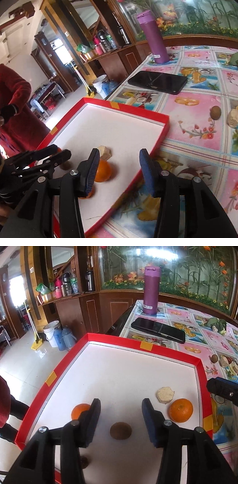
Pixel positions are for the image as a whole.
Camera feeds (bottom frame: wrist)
(1) Compare the depth of the purple flask seen at x=151, y=291 and the red-rimmed tray seen at x=198, y=363. Which is farther?
Solution: The purple flask.
(2) What distance separates the spot at x=122, y=450 from the camera?
Solution: 11.2 centimeters.
(3) Say which is nearer to the lens: the brown kiwi seen at x=120, y=430 or the black phone seen at x=158, y=332.
Solution: The brown kiwi.
